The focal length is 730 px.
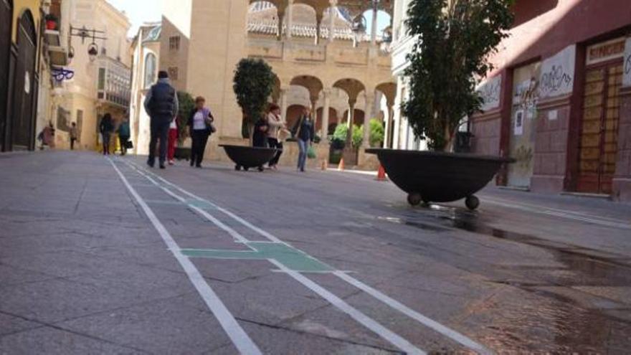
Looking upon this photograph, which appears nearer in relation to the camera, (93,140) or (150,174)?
(150,174)

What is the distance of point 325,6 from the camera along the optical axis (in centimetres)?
4647

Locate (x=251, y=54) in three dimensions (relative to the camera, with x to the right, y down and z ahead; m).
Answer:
(-3.87, -7.43, 43.97)

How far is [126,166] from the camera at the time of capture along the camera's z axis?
47.9ft

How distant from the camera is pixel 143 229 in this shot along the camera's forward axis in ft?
15.9

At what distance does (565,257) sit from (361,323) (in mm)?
2890

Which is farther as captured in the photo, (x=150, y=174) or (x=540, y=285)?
(x=150, y=174)

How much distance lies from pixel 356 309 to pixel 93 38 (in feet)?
134

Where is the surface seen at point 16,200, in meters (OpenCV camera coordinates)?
(-2.48, 0.19, 6.04)

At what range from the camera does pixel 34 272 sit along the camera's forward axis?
3.32m

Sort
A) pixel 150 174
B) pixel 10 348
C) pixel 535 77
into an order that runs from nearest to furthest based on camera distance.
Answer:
pixel 10 348 < pixel 150 174 < pixel 535 77

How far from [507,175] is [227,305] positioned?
57.9 ft

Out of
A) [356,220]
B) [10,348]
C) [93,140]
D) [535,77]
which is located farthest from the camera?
[93,140]

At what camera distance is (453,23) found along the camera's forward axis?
8.79 metres

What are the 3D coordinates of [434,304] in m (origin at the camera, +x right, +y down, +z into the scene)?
(0.53, 0.57, 3.26)

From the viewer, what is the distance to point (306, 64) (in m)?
44.1

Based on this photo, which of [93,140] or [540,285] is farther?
[93,140]

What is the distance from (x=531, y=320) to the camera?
3062 mm

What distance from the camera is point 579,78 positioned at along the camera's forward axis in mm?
15688

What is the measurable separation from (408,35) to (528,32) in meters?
10.6

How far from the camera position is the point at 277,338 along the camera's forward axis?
8.27 feet

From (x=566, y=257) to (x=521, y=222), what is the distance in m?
2.78

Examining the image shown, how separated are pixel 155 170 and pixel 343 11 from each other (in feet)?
152
